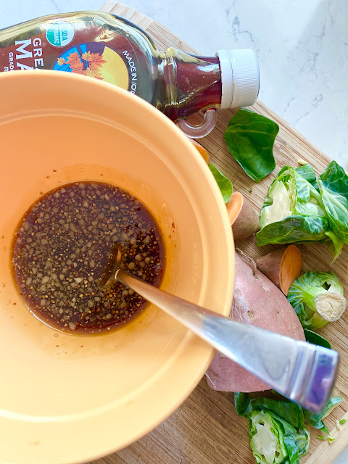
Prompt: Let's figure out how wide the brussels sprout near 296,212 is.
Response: 47 mm

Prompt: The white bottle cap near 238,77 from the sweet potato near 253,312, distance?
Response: 138 mm

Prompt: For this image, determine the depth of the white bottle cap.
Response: 369 mm

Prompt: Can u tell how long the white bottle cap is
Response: 34 mm

